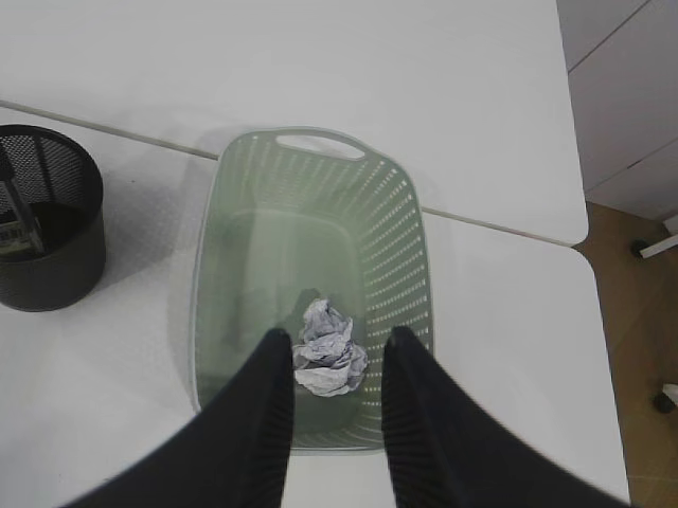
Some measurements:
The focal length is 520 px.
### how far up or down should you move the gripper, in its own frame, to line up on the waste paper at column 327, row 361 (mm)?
down 158 millimeters

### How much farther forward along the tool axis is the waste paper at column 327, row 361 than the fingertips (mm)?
194 millimeters

